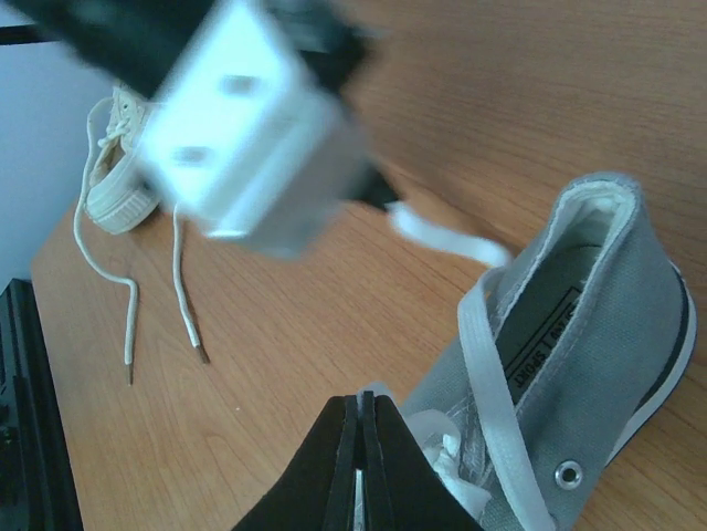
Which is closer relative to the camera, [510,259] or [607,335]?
[607,335]

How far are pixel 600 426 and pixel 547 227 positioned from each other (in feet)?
0.20

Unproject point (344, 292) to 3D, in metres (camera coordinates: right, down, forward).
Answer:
(-0.006, 0.016, 0.256)

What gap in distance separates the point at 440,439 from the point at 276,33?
0.377ft

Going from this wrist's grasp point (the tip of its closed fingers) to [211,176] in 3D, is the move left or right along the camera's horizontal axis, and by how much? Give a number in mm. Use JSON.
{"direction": "left", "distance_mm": 31}

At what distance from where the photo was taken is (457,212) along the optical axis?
0.764 feet

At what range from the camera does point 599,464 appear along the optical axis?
0.426ft

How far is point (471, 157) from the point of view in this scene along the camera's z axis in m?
0.24

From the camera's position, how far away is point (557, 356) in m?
0.13

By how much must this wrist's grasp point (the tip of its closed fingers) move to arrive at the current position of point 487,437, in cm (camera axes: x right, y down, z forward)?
(3.7, 1.5, 2.6)

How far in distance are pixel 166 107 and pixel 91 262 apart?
38.4 centimetres

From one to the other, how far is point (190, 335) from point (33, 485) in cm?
19.2

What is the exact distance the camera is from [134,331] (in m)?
0.36

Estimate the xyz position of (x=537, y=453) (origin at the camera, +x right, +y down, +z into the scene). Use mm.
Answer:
(55, 56, 128)

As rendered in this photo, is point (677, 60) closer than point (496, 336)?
No

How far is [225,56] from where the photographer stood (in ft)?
0.32

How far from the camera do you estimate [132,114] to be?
0.42 m

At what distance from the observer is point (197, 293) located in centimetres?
33.7

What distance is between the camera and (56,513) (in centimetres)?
32.4

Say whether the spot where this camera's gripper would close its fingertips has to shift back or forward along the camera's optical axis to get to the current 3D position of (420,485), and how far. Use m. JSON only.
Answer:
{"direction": "back", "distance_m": 0.039}

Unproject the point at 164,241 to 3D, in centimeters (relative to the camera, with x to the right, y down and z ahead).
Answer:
(-17.5, -2.1, 39.8)

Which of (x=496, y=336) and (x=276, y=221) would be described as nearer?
(x=276, y=221)

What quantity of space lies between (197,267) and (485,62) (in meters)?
0.26

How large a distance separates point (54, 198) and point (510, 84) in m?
0.61

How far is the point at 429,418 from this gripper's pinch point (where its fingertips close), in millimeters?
42

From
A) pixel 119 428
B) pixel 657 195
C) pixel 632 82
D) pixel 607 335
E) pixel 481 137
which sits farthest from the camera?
pixel 119 428

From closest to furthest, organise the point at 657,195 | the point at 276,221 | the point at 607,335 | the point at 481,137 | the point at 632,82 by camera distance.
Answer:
1. the point at 276,221
2. the point at 607,335
3. the point at 657,195
4. the point at 632,82
5. the point at 481,137
